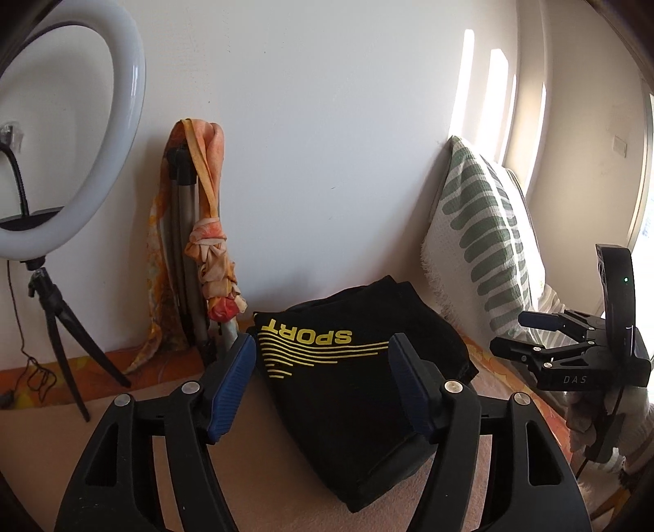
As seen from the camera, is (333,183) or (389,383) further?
(333,183)

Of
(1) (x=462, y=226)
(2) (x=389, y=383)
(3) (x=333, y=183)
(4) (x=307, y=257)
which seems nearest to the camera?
(2) (x=389, y=383)

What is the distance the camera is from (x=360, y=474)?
0.608 ft

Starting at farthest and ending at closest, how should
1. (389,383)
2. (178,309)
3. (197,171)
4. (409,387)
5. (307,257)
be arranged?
(307,257)
(178,309)
(389,383)
(197,171)
(409,387)

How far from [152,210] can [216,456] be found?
0.956ft

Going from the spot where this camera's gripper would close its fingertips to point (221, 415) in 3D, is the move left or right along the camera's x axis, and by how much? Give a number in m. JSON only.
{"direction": "left", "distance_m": 0.032}

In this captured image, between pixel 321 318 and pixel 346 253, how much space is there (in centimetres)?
18.5

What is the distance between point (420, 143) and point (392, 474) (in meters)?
0.572

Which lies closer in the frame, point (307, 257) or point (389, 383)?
point (389, 383)

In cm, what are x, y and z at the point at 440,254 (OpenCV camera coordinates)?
(28.3, -3.9, 55.3)

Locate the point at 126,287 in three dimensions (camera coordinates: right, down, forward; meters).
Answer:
(-0.275, 0.024, 0.274)

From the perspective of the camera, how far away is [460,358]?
0.276m

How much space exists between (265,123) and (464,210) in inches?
18.68

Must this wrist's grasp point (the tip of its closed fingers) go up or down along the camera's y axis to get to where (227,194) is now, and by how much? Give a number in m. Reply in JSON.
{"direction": "up", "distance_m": 0.136}

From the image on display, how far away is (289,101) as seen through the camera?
11.06 inches

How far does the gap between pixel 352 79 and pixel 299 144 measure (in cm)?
14.3

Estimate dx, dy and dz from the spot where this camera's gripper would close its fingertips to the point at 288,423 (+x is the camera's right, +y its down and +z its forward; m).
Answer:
(-0.036, 0.131, 0.106)

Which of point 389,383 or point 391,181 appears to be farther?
point 391,181

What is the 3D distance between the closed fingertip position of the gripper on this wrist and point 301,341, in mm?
208

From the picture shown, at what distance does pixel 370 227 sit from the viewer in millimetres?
506

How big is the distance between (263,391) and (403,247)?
479 mm

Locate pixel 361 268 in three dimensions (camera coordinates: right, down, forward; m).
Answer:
(0.087, -0.005, 0.558)

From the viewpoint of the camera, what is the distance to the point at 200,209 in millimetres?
215

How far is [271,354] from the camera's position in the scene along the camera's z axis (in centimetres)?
28.9

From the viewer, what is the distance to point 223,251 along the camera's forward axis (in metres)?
0.236

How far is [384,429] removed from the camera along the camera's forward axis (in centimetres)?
22.8

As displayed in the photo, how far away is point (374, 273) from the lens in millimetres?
599
